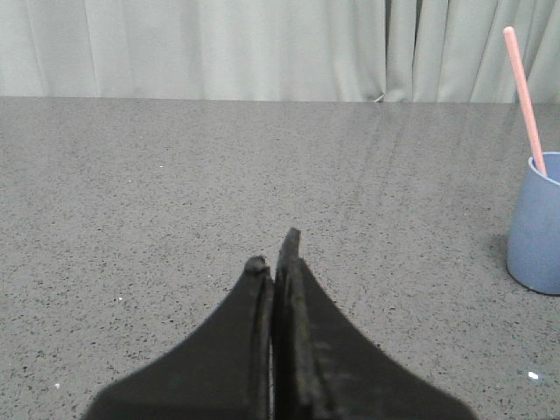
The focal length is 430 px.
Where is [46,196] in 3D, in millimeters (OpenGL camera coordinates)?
(-256, -6, -474)

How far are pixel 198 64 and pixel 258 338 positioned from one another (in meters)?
0.743

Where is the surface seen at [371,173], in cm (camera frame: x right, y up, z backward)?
(11.8, 2.2, -56.0)

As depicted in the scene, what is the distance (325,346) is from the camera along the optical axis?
0.071 m

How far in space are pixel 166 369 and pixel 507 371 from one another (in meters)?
0.312

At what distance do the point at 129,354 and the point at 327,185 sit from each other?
30.2 centimetres

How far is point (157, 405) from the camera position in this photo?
2.02 inches

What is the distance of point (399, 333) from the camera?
1.067 ft

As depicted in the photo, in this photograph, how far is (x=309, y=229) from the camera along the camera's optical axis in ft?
1.441

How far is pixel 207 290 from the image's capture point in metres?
0.356

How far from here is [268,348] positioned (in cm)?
8.9

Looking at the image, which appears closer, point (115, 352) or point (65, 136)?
point (115, 352)

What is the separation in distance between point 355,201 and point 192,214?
0.185 meters

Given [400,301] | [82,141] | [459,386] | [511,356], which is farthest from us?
[82,141]

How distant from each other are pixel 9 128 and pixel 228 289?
1.576 feet

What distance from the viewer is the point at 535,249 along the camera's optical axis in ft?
1.162

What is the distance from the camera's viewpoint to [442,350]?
314mm

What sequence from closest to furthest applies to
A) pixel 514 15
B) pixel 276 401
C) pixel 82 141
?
pixel 276 401 < pixel 82 141 < pixel 514 15

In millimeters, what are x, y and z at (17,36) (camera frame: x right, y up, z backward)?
(-431, 253, -709)

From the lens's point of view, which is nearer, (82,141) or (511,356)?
(511,356)

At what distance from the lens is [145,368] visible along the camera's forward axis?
0.062 metres

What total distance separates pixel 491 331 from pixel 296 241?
27.3 cm

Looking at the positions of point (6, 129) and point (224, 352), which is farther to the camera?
point (6, 129)
